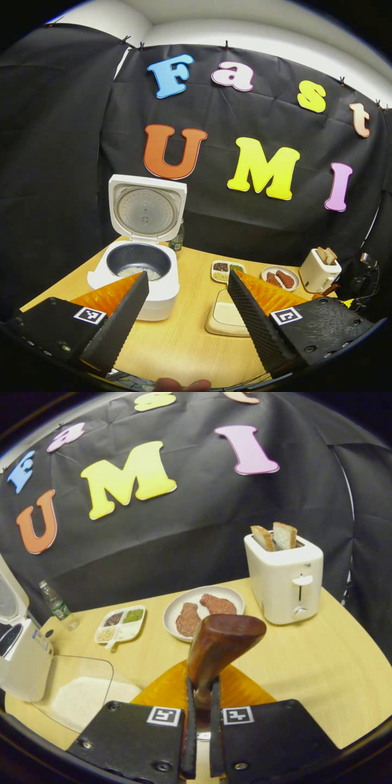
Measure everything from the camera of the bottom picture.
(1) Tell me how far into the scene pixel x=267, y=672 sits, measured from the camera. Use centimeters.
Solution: Maybe 22.6 centimeters.
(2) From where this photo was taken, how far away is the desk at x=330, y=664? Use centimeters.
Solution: Estimated at 19.0 centimeters.
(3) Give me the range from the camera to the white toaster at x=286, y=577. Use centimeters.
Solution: It's about 25.0 centimeters away.
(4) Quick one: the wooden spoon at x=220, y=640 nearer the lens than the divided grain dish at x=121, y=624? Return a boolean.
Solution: true
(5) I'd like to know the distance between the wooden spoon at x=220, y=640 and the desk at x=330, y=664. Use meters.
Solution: About 0.261 meters, straight-line.
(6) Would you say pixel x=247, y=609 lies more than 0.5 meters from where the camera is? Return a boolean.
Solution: false
